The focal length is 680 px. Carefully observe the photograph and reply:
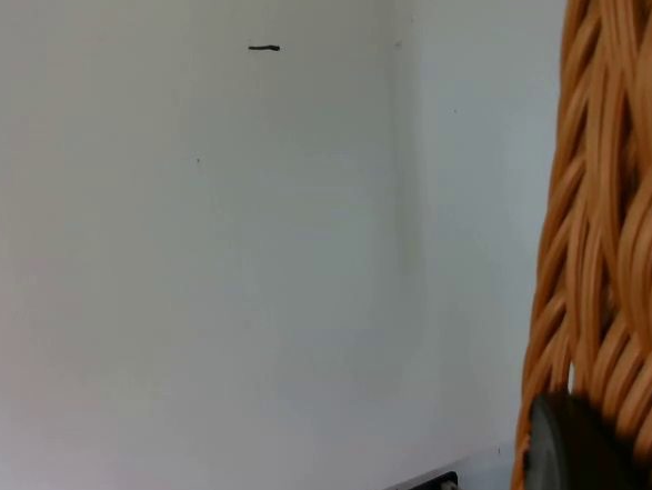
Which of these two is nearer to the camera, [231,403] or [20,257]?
[20,257]

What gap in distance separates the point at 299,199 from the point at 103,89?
0.323ft

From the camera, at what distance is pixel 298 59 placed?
1.022ft

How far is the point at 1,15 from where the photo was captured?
25.8 cm

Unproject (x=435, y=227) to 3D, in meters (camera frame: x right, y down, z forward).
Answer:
(0.059, -0.009, 0.363)

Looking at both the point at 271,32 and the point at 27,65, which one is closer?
the point at 27,65

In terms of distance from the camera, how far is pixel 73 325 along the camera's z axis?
0.291m

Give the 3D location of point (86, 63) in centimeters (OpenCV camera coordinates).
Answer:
(-9.5, -7.2, 27.4)

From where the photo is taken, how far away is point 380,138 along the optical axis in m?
0.338

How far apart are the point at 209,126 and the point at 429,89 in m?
0.116

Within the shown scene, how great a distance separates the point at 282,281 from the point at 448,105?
12.5 centimetres

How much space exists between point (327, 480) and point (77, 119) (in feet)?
0.719

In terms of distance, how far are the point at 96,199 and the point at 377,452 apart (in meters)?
0.201

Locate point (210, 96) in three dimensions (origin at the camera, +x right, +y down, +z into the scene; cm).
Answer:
(-5.0, -6.4, 29.8)

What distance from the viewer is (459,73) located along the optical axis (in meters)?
0.351

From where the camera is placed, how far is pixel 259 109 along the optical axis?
1.012 feet

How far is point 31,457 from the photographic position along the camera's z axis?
0.293m

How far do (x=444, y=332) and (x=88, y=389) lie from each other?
18.8 cm

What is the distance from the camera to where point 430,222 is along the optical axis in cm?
36.0

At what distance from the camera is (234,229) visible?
31.4cm

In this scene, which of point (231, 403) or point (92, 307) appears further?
point (231, 403)
